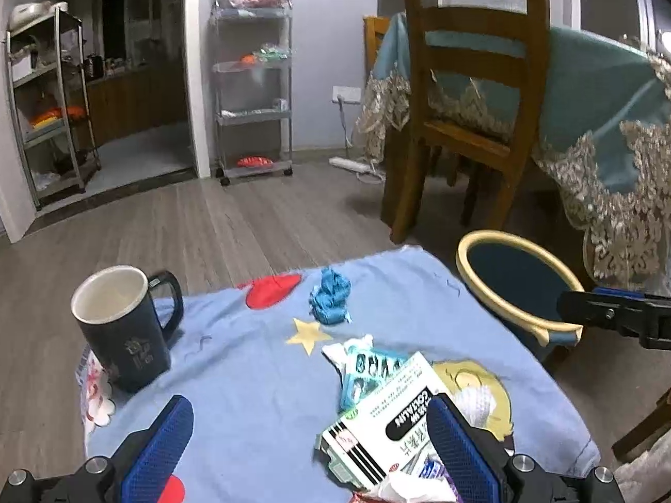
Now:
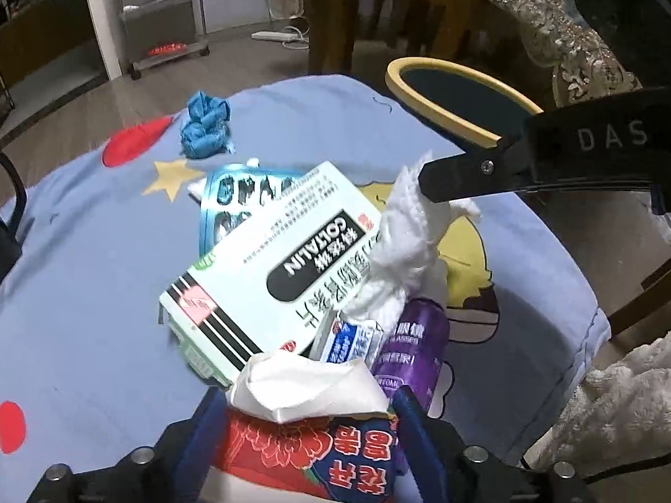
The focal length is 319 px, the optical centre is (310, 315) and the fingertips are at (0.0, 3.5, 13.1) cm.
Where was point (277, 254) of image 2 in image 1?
[392, 413]
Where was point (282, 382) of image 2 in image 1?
[408, 485]
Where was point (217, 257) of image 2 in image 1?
[358, 412]
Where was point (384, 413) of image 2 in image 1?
[454, 502]
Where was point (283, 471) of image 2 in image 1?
out of view
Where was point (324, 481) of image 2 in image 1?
out of view
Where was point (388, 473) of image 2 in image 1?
out of view
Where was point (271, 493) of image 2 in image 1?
out of view
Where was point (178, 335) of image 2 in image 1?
[332, 456]
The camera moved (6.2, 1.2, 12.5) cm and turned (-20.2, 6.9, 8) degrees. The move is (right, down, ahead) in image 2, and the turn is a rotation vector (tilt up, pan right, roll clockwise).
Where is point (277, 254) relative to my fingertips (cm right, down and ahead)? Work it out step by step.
Same point in image 1: (392, 413)
Lens distortion: too large to triangulate
Depth ≈ 16.2 cm
Right of the camera = (x - centre x) × depth / focal length = (277 - 310) × 16.2 / 319 = -1.7 cm
Down from the camera = (y - centre y) × depth / focal length = (254 - 315) × 16.2 / 319 = -3.1 cm
Offset = (right, down, depth) - fingertips = (-1.7, -3.1, 16.2) - (0.0, 3.5, 13.1) = (-1.7, -6.6, 3.1) cm
Would closing now pinch that exact spot? no
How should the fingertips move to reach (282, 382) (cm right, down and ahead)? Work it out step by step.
Same point in image 1: (408, 485)
Lens distortion: too large to triangulate
Depth ≈ 11.1 cm
Right of the camera = (x - centre x) × depth / focal length = (282 - 310) × 11.1 / 319 = -1.0 cm
Down from the camera = (y - centre y) × depth / focal length = (382 - 315) × 11.1 / 319 = 2.3 cm
Offset = (right, down, depth) - fingertips = (-1.0, 2.3, 11.1) - (0.0, 3.5, 13.1) = (-1.0, -1.2, -2.0) cm
Would closing now pinch that exact spot? maybe
